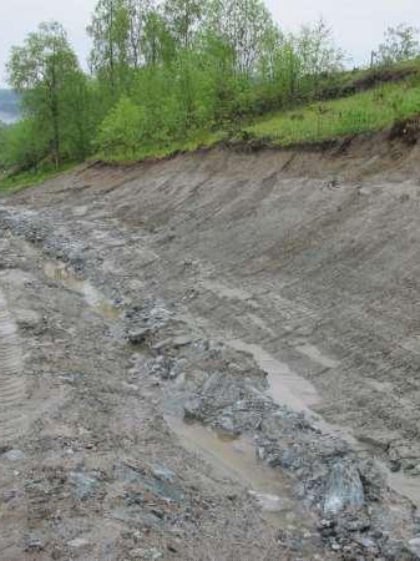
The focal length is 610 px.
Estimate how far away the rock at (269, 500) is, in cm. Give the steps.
Endpoints: (248, 492), (286, 500)
Physical size ≈ 36.2 cm
Apparent size = √((286 - 248)² + (500 - 492)²) = 39 px
Distance = focal length × physical size / apparent size = 610 × 36.2 / 39 = 566.2 cm
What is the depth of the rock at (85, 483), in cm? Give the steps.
Endpoints: (68, 481), (98, 481)
Physical size ≈ 24.2 cm
Apparent size = 98 - 68 = 30 px
Distance = focal length × physical size / apparent size = 610 × 24.2 / 30 = 492.1 cm
